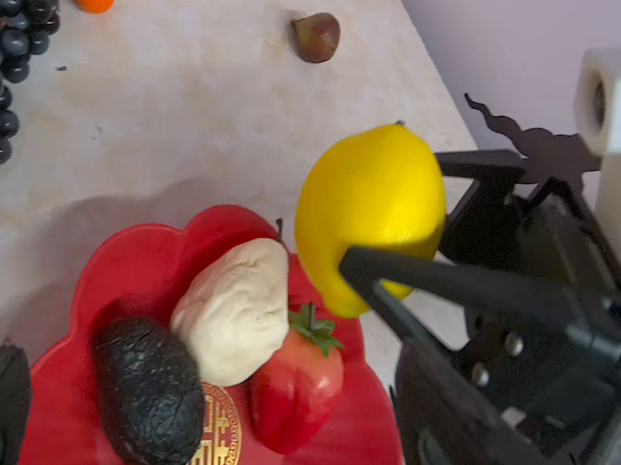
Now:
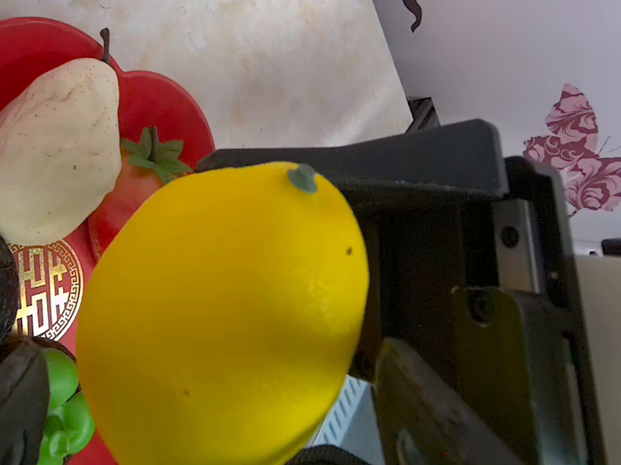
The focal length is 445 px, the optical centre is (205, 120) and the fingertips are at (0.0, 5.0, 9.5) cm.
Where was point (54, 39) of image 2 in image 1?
[246, 222]
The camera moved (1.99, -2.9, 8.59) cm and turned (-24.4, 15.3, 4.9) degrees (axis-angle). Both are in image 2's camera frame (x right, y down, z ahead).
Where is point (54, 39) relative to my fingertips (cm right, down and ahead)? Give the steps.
In image 1: (246, 222)
Lens distortion: small
With the camera's turn undone = (246, 222) rotated by (24.4, -15.3, -4.9) degrees = (125, 30)
Shift in x = 125 - 54 = 71 px
Pixels from centre = 125 - 205 = -80 px
Depth = (focal length × move right - pixels from centre × move ahead) / shift = (445 × 1.99 - (-80) × 8.59) / 71 = (885.55 - (-687.2)) / 71 = 1572.75 / 71 = 22.2 cm
Right of the camera ≈ -7.5 cm
Down from the camera ≈ -3.8 cm
From the fingertips = (right, down, depth) - fingertips = (-7.5, -3.8, 22.2) - (0.0, 5.0, 9.5) = (-7.5, -8.8, 12.7) cm
Between the fingers? no
